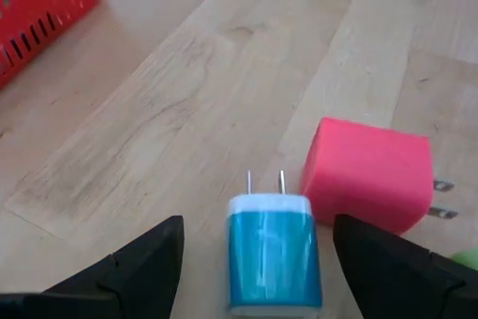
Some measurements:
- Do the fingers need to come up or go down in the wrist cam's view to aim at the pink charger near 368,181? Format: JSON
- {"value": "up"}
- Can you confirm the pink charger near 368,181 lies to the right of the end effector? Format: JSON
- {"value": true}
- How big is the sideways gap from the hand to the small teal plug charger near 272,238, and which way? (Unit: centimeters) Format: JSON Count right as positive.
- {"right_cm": 0.3}
